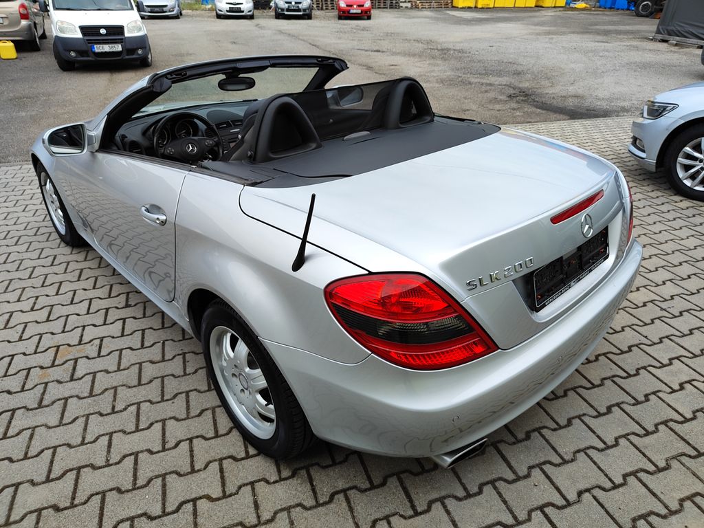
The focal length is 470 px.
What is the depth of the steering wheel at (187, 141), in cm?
257.5
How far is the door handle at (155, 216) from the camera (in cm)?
176.5
